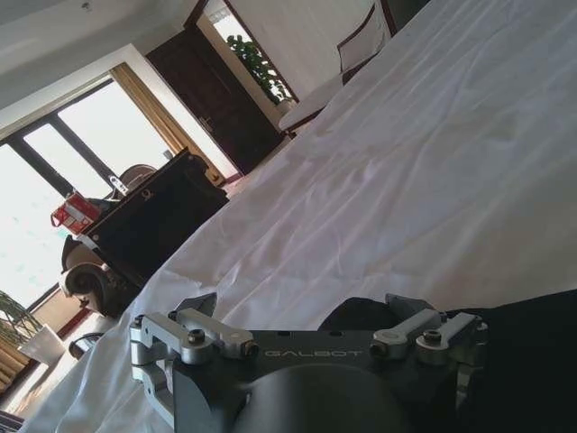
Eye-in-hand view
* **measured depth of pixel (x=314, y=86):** 13.8 feet
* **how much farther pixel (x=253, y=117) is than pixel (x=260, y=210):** 14.7 feet
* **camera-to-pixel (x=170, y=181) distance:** 10.5 feet
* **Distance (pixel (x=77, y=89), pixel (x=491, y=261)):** 17.2 feet
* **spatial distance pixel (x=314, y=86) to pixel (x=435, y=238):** 14.0 feet
